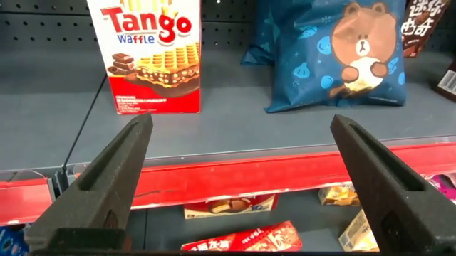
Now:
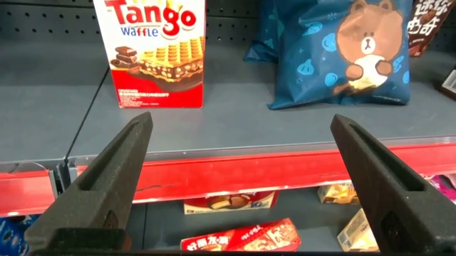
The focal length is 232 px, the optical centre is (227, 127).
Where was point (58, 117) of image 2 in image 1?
[57, 125]
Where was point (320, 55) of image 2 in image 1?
[315, 58]
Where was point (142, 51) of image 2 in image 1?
[138, 58]
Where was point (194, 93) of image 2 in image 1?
[192, 98]
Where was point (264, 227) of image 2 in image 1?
[265, 230]
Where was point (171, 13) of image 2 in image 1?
[166, 20]
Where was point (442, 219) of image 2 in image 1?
on the gripper
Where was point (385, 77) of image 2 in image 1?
[381, 79]
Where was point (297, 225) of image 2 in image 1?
[298, 228]
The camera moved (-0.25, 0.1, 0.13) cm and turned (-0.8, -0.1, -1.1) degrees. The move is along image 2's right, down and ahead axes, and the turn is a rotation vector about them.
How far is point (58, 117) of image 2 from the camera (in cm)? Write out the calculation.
Same point in image 1: (57, 125)
Lens distortion: small
Corrected for the turn = (57, 125) rotated by (0.8, 0.1, 1.1) degrees = (58, 119)
Parallax in y = 119 - 117 = 2 px, too small to triangulate
Depth: about 24.4 cm
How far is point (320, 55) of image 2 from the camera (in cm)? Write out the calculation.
Same point in image 1: (315, 58)
Lens distortion: small
Corrected for the turn = (315, 58) rotated by (0.8, 0.1, 1.1) degrees = (317, 56)
Parallax in x = 317 - 320 = -3 px, too small to triangulate
Depth: about 25.7 cm
